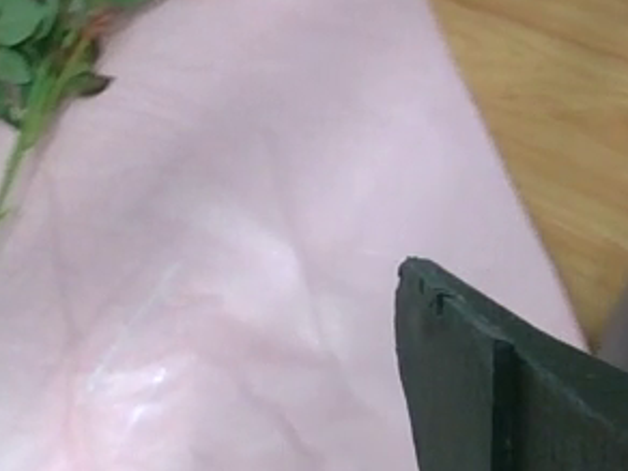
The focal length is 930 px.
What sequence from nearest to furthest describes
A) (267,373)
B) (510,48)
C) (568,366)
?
(568,366), (267,373), (510,48)

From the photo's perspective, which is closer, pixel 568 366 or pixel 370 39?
pixel 568 366

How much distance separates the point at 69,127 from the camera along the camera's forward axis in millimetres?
585

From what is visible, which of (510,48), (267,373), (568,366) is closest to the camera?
(568,366)

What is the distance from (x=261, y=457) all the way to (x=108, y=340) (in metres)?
0.109

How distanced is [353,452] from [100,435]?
13.1cm

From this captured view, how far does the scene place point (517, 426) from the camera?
10.0 centimetres

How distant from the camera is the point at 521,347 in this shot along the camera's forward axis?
0.109 m

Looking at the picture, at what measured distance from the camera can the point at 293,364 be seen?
1.641 ft

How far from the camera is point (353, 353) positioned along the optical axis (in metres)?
0.500

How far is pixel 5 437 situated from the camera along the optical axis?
0.497 metres

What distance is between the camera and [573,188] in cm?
52.9

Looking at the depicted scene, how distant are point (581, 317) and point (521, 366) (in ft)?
1.348

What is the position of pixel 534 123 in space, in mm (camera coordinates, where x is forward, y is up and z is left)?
(549, 65, -124)

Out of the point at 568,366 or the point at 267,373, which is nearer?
the point at 568,366

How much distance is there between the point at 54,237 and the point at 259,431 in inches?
6.92

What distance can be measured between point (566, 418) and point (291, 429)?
1.316 feet

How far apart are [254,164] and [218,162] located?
23 millimetres

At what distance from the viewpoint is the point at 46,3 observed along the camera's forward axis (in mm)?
596

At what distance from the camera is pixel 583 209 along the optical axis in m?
0.523

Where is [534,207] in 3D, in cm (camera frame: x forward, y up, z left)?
(52.7, 1.7, -11.8)

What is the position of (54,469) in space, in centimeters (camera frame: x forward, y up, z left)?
(48.3, -12.3, 13.7)
